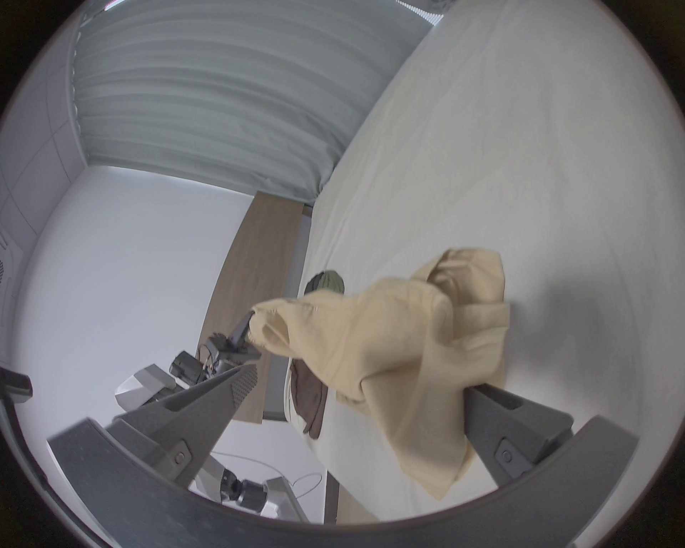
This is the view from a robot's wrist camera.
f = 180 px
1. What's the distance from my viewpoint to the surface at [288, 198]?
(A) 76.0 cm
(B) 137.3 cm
(B) 137.3 cm
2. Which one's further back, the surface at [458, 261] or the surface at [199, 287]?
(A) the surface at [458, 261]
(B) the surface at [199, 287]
(B) the surface at [199, 287]
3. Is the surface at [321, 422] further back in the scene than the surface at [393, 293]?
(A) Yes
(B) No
(A) Yes
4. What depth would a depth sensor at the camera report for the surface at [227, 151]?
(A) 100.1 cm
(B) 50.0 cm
(A) 100.1 cm
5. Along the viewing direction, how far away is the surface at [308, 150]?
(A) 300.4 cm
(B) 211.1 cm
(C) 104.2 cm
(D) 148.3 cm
(C) 104.2 cm
